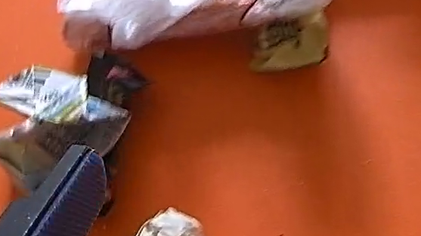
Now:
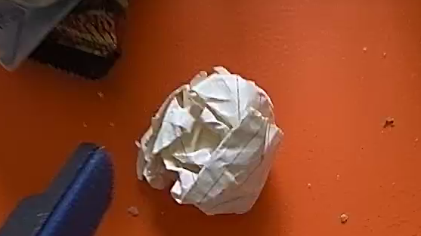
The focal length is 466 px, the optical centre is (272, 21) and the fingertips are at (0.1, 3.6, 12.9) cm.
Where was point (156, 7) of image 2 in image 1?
[133, 176]
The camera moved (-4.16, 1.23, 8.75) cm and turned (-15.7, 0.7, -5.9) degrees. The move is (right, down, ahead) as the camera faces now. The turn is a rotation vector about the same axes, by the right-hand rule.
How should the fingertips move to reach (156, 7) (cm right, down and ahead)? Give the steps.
In image 1: (133, 176)
Lens distortion: too large to triangulate
Depth ≈ 15.0 cm
Right of the camera = (x - centre x) · depth / focal length = (156 - 272) · 15.0 / 466 = -3.7 cm
Down from the camera = (y - centre y) · depth / focal length = (7 - 21) · 15.0 / 466 = -0.5 cm
From the fingertips = (right, down, depth) - fingertips = (-3.7, -0.5, 15.0) - (0.1, 3.6, 12.9) = (-3.8, -4.1, 2.1) cm
Between the fingers? no
